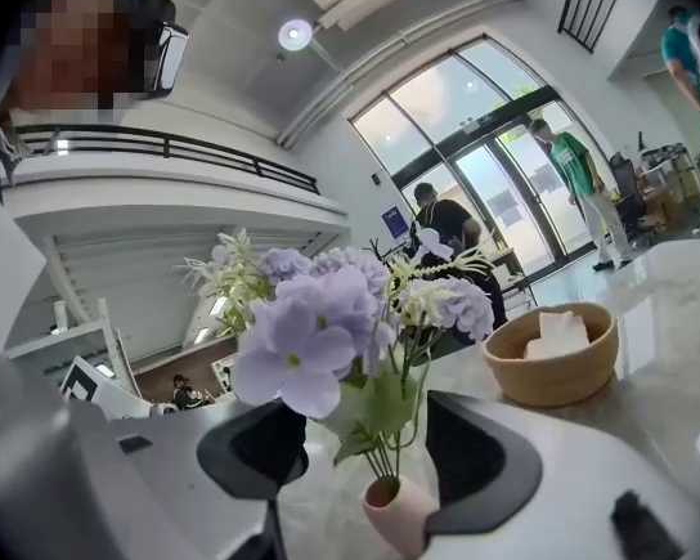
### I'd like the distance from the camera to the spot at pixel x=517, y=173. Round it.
Approx. 217 cm.

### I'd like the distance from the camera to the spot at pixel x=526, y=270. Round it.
Approx. 234 cm.

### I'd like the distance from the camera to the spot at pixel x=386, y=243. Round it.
Approx. 311 cm.

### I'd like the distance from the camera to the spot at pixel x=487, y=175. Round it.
Approx. 245 cm.

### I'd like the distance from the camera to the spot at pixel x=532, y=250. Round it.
Approx. 225 cm.

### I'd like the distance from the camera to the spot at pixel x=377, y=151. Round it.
Approx. 331 cm.

